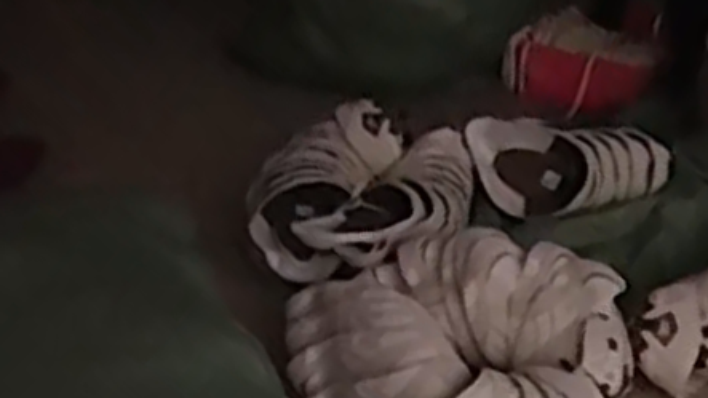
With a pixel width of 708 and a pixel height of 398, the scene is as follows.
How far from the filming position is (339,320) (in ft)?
4.128

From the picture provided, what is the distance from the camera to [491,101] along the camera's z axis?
2051 mm

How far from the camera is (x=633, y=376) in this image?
51.83 inches

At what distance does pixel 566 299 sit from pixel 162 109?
0.711 metres

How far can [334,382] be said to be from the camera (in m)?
1.242

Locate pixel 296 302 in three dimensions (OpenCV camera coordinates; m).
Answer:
(-0.070, 0.126, 1.350)

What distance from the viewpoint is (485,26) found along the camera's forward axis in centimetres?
197.9

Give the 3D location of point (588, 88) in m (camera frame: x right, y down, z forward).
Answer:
(0.414, -0.193, 2.016)

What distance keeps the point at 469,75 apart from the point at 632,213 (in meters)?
0.477

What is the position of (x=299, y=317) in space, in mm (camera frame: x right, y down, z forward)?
(-65, 141, 1324)

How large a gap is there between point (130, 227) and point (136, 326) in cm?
24.1

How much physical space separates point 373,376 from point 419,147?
0.512m

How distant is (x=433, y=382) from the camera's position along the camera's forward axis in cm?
120.0

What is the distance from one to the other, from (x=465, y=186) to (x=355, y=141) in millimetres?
181

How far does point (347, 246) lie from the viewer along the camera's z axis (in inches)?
55.49

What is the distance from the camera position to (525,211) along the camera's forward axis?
5.477ft

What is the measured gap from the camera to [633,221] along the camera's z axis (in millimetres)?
1610
